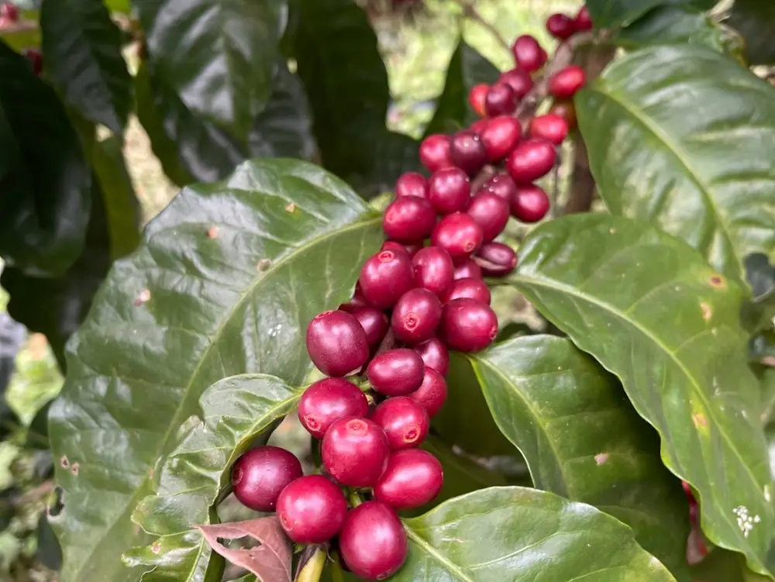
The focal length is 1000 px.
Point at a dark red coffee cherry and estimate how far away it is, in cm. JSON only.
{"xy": [263, 476], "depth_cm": 21.0}
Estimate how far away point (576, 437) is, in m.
0.248
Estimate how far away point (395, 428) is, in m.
0.216
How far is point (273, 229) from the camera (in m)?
0.274
